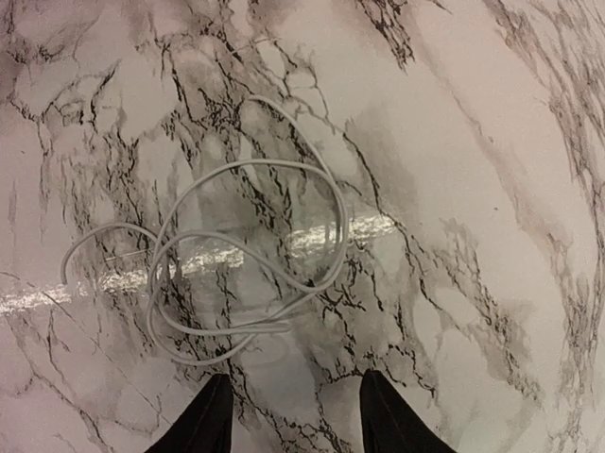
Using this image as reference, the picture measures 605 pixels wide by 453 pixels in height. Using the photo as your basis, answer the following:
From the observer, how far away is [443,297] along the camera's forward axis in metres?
0.128

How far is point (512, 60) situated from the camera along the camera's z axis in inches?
5.58

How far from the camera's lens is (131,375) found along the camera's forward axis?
0.115m

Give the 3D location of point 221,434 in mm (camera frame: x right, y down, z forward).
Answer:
(-22, 62, 81)

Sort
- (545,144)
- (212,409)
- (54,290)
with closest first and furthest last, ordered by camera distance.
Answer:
(212,409)
(54,290)
(545,144)

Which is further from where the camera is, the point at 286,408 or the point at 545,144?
the point at 545,144

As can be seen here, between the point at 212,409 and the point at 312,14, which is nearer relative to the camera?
the point at 212,409

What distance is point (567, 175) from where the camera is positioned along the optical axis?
140 mm

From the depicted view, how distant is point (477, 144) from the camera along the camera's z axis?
13.5 cm

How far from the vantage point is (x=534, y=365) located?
5.15 inches

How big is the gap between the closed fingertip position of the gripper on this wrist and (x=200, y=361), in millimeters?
45

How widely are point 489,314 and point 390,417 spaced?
3.66 inches

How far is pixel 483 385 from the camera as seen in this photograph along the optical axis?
0.127 meters

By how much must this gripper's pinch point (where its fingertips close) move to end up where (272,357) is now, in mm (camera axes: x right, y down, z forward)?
(-10, 0, 27)

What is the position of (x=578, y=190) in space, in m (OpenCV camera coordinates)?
(0.166, -0.020, 0.140)

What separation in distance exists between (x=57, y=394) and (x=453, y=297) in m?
0.187

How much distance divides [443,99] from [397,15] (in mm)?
50

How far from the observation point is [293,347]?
4.78 inches

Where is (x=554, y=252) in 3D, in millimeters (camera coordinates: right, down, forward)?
(139, 15, 136)

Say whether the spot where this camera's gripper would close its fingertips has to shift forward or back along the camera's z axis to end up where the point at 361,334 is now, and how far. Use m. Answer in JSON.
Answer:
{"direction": "forward", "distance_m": 0.030}

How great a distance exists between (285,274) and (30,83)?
0.525 ft

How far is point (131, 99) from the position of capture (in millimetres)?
122

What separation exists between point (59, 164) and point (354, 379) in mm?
158

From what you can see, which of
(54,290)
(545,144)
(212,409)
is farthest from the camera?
(545,144)

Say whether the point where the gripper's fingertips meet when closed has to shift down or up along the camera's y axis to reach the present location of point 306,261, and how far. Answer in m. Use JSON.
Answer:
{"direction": "up", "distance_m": 0.037}

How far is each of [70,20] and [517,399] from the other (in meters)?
0.314
